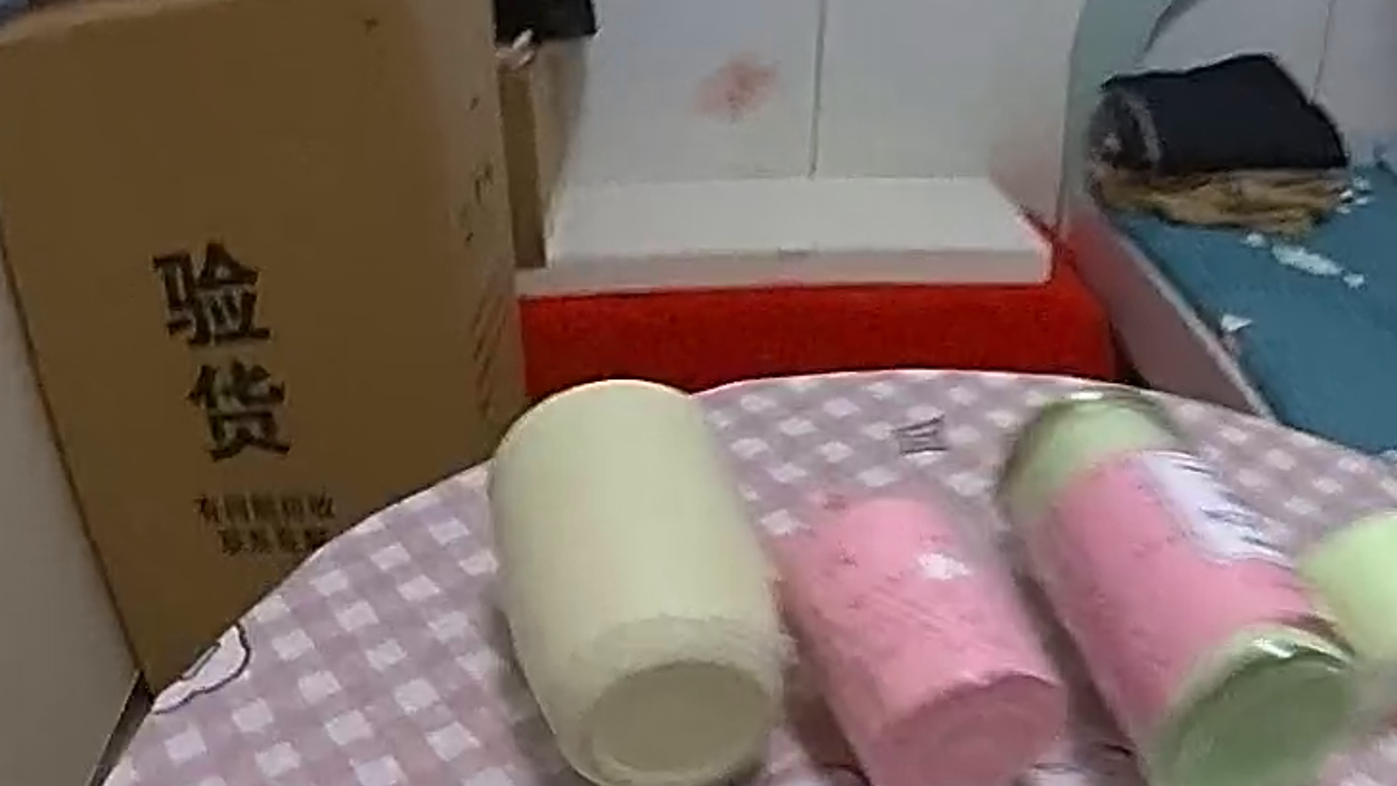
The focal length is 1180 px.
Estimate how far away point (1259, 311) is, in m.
1.251
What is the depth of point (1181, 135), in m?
1.391
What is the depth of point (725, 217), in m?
1.519
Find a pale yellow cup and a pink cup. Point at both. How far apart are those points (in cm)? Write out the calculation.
Pale yellow cup: pixel (631, 591), depth ~ 29.3 cm
Pink cup: pixel (918, 648), depth ~ 29.3 cm
Difference across the image ~ 7.3 cm
Depth difference = 29.3 - 29.3 = 0.0 cm
Straight-line distance = sqrt(difference across the image**2 + depth difference**2) = sqrt(7.3**2 + 0.0**2) = 7.3 cm
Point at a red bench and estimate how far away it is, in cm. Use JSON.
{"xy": [794, 323], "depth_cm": 140.7}
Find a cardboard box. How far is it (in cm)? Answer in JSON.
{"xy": [257, 284], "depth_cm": 95.7}
